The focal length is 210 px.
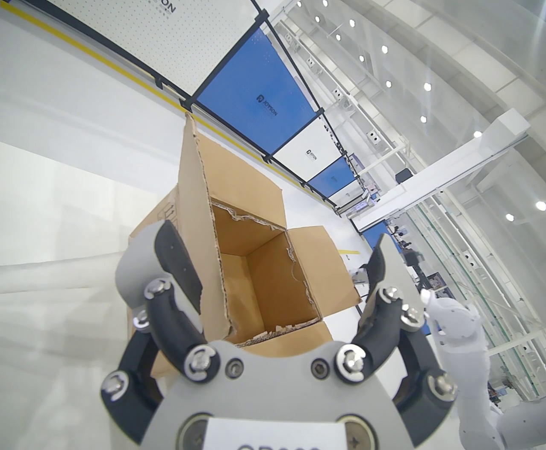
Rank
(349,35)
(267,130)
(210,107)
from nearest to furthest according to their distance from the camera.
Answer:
1. (210,107)
2. (267,130)
3. (349,35)

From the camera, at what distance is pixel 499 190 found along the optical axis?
204.88 inches

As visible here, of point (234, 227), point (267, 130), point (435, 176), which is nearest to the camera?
point (234, 227)

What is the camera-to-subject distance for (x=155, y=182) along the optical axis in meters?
1.319

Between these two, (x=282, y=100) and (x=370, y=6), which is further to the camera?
(x=370, y=6)

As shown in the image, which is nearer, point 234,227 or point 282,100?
point 234,227

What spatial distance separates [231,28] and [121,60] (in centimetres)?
99.9

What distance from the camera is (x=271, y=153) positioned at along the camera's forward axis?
317.9cm

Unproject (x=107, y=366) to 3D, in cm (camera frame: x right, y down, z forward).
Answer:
(-22.1, 18.8, 25.8)

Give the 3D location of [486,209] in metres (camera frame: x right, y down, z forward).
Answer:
(6.553, -0.465, 5.743)

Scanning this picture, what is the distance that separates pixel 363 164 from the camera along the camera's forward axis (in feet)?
22.549

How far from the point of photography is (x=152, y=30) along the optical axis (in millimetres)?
1522

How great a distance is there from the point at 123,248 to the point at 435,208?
8.813 metres

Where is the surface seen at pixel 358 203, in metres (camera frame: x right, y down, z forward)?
(2.467, -0.612, 5.833)

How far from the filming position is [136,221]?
0.399m

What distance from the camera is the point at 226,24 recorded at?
164.8cm

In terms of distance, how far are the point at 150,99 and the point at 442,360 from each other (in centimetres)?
240.6

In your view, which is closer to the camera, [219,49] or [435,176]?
[219,49]

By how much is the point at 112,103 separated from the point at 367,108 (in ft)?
26.537

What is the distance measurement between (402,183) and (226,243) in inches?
260.61

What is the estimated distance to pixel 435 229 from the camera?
6848 mm

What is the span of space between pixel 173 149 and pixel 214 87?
956 millimetres

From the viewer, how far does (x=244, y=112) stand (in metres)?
2.453
